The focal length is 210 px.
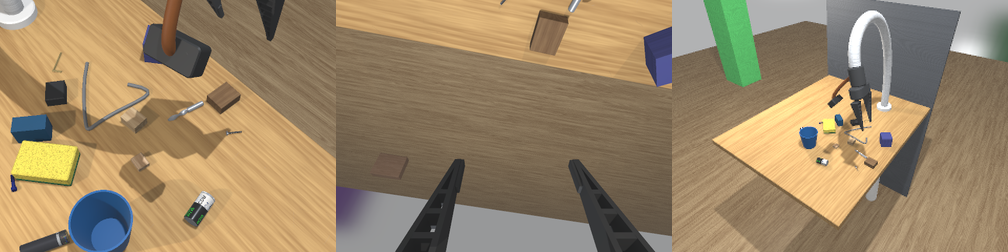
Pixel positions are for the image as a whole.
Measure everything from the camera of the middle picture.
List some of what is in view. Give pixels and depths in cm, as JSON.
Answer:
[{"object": "block", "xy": [548, 32], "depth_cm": 27.8}]

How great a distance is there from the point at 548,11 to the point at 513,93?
4.374ft

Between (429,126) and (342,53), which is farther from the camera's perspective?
(429,126)

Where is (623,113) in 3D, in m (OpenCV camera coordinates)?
(0.949, -0.103, 1.649)

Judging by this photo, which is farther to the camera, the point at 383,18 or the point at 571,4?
the point at 383,18

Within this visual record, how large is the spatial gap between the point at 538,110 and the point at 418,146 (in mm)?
1522

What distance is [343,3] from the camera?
0.295 metres

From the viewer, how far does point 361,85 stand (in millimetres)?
1709

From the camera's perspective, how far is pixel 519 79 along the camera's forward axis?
4.867ft

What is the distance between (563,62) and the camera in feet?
1.099

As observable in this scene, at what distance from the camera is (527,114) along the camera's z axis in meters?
1.786

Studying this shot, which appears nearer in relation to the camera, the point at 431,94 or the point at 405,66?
the point at 405,66

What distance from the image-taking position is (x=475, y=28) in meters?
0.305

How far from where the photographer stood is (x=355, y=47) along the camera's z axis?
1418mm

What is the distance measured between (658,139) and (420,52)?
2.120 m

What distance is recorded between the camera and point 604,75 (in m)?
0.346

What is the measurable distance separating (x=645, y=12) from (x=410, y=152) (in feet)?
9.062

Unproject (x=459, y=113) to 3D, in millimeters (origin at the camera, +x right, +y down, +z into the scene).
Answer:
(-402, -112, 1873)
